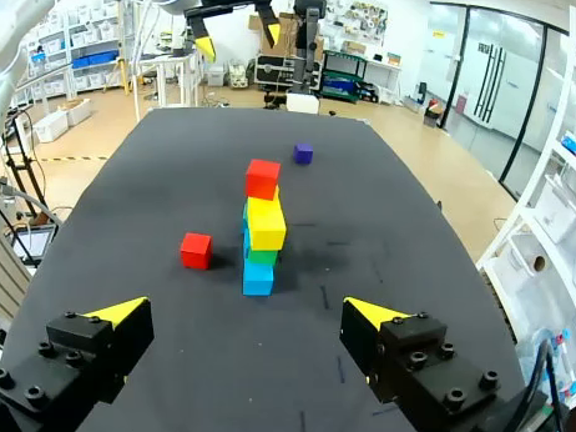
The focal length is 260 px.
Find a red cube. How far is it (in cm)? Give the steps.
Position in the image: (263, 171)
Opposite edges: (259, 198), (264, 161)
Apparent size = √((264 − 259)² + (198 − 161)²) = 37 px
Real size ≈ 3.9 cm
Depth = focal length × real size ÷ apparent size = 260 × 3.9 ÷ 37 = 27.4 cm
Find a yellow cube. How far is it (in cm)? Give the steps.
Position in the image: (266, 217)
Opposite edges: (266, 200), (266, 250)
Apparent size = 250 − 200 = 50 px
Real size ≈ 5.1 cm
Depth = focal length × real size ÷ apparent size = 260 × 5.1 ÷ 50 = 26.5 cm
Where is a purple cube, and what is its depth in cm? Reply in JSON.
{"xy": [302, 155], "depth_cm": 50.9}
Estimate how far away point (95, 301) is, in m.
0.25
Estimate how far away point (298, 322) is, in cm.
26.2
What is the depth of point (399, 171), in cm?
54.2
